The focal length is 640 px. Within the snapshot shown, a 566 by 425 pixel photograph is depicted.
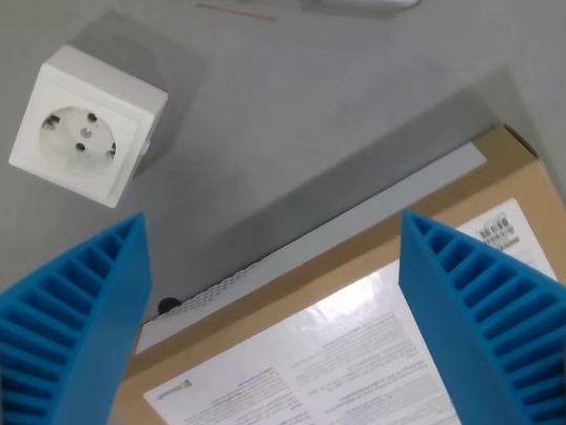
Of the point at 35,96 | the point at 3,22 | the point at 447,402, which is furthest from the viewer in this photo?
the point at 447,402

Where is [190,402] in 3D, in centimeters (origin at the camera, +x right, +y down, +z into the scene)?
(-5.8, 11.8, 39.4)

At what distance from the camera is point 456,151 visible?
0.39 meters

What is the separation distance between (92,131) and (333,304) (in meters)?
0.17

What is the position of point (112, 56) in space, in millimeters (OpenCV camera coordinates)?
(-97, -89, 366)

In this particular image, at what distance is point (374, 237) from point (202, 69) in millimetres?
138

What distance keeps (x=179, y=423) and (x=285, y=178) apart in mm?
168

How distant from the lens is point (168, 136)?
1.270 ft

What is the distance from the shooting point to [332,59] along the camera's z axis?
14.60 inches

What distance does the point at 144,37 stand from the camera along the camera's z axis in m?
0.36

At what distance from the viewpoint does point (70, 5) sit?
35.5 centimetres

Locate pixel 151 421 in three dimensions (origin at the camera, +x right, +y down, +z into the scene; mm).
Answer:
(-83, 132, 400)

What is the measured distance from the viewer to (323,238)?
39.7cm

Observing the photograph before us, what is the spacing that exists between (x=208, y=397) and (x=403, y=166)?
0.19m

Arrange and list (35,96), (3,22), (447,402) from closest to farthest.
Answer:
(35,96)
(3,22)
(447,402)

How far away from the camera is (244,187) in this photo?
402 millimetres

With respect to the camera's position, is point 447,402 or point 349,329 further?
point 447,402

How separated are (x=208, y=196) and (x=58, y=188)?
0.09 m

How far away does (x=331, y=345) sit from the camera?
0.38 m

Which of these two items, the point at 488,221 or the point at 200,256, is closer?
the point at 488,221

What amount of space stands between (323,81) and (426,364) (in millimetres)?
179

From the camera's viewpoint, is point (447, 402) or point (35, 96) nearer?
point (35, 96)

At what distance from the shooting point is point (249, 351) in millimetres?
379
